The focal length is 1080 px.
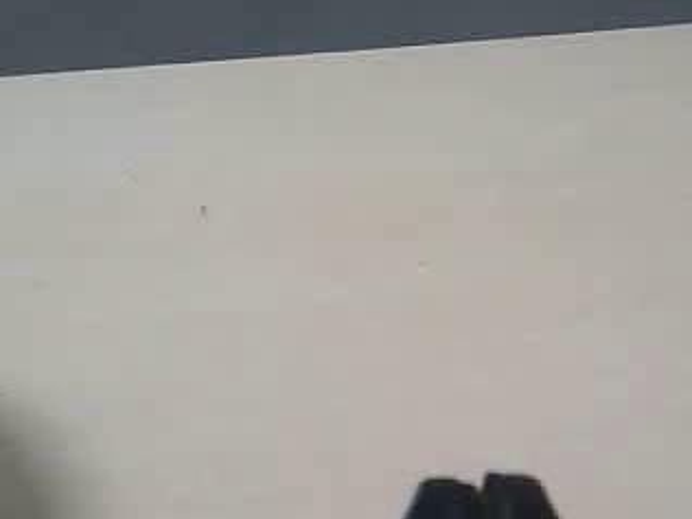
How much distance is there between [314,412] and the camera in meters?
0.394

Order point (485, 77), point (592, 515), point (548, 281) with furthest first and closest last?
point (485, 77) > point (548, 281) > point (592, 515)

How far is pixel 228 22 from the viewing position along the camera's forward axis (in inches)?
37.25

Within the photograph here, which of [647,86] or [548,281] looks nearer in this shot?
[548,281]

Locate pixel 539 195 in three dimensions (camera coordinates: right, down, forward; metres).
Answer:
(0.091, -0.030, 0.499)

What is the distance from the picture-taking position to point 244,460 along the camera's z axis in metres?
0.379

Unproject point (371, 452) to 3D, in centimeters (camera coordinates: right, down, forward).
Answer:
(0.9, 6.7, 37.4)

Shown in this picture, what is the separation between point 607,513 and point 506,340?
0.308 ft

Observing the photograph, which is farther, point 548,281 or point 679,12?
point 679,12

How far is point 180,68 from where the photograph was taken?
64.6 centimetres

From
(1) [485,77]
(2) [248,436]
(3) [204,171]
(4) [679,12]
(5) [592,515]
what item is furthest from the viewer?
(4) [679,12]

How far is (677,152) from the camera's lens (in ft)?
1.710

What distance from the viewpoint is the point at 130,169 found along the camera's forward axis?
1.817ft

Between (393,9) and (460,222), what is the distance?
0.501 m

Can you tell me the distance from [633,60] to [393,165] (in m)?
0.175

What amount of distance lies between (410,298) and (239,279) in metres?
0.075

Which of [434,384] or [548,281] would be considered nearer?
[434,384]

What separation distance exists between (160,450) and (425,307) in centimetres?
11.8

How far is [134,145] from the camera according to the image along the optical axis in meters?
0.573

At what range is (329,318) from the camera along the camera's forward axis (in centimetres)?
43.8

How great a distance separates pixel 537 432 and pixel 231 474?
10.6 centimetres

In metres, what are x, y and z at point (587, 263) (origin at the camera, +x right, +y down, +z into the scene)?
(0.103, 0.002, 0.452)

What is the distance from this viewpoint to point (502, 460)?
362mm
